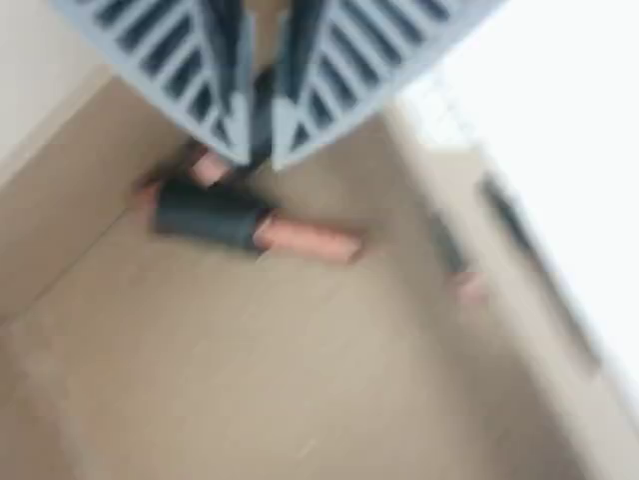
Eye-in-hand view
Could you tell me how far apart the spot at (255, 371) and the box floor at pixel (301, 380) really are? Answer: 1.9 cm.
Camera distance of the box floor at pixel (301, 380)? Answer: 18.4 cm.
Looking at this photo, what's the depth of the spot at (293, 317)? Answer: 18.7 cm.
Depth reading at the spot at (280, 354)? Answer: 18.6 cm.
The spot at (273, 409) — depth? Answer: 18.3 cm.
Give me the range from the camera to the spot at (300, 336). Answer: 18.6 cm.
